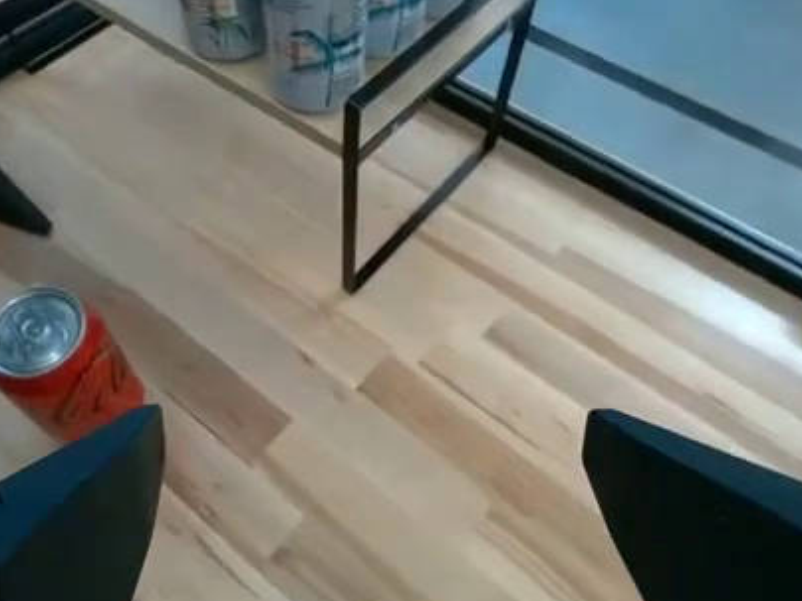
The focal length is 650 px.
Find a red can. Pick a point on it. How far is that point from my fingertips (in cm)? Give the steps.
Where the fingertips would meet: pixel (393, 431), depth ≈ 10.9 cm
Red can: pixel (60, 369), depth ≈ 32.8 cm
Ahead = object depth − fingertip depth = 32.8 − 10.9 = 21.9 cm
Right of the fingertips ≈ -14.9 cm
Down from the fingertips ≈ 0.6 cm
Total distance = √(ahead² + right² + down²) = √(21.9² + (-14.9)² + 0.6²) = 26.5 cm
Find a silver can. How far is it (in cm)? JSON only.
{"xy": [400, 12], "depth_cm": 37.7}
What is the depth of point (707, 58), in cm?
193.3
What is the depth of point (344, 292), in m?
0.493
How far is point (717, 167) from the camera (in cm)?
170.6
